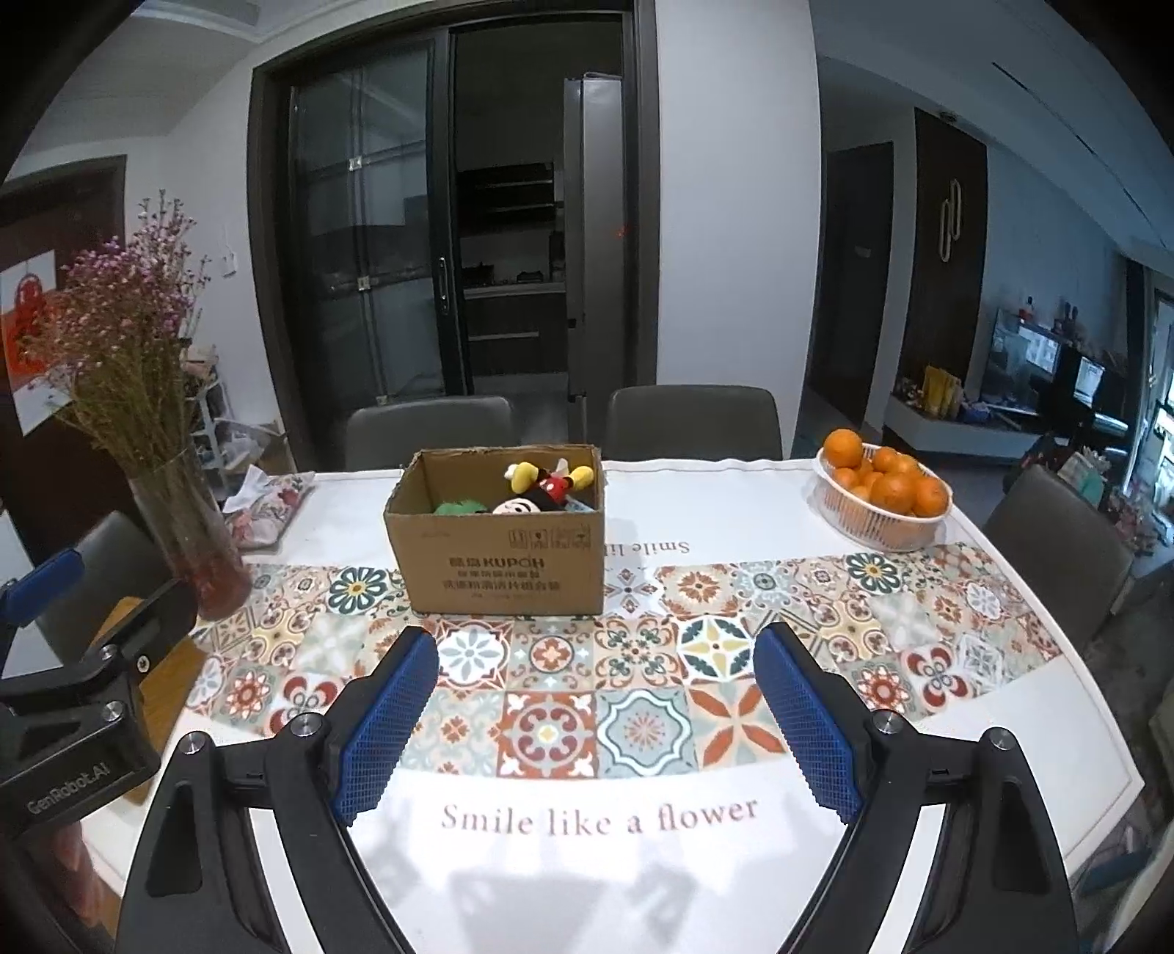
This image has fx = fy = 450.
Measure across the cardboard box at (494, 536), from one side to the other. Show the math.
Physical size ≈ 20.7 cm
Edges: (493, 448), (495, 614)
Apparent size = sqrt((495 - 493)^2 + (614 - 448)^2) = 166 px
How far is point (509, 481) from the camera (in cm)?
58.3
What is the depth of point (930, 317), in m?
2.085
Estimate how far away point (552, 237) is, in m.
3.236
